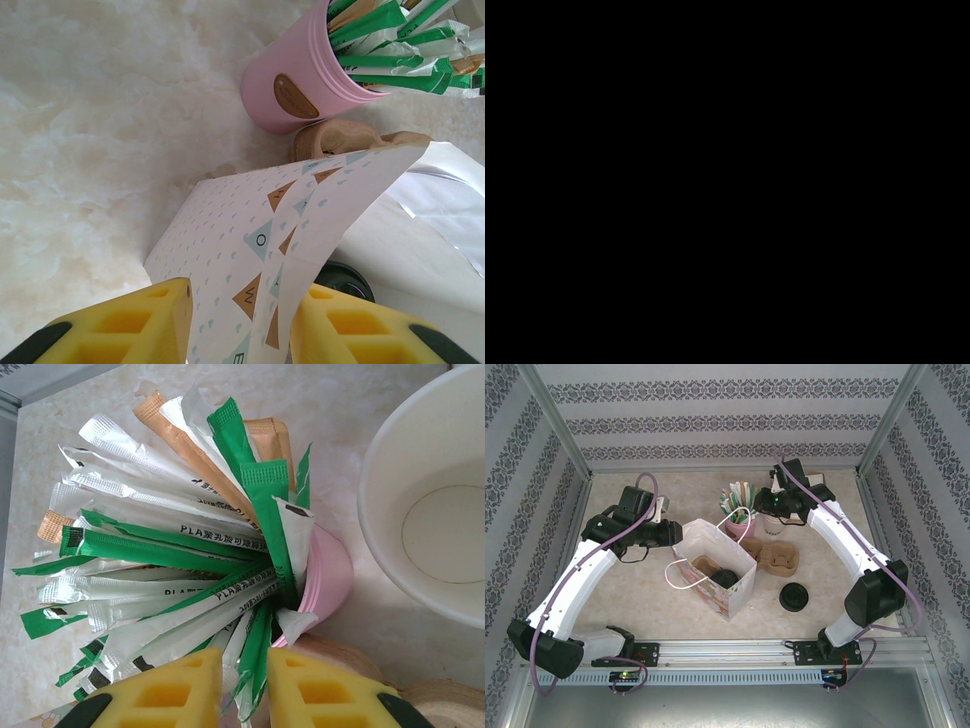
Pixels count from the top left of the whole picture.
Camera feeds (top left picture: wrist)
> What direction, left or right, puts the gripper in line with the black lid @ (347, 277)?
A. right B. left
A
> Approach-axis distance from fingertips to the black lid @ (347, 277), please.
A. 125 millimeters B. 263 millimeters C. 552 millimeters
A
